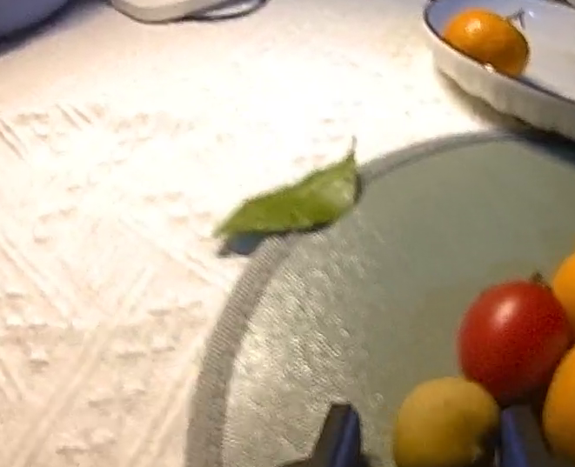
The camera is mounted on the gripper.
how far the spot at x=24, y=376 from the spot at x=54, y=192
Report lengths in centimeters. 8.2
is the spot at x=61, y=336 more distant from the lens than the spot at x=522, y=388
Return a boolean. True
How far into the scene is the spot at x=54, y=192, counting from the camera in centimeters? 20.0
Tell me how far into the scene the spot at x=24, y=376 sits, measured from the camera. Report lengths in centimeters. 14.2
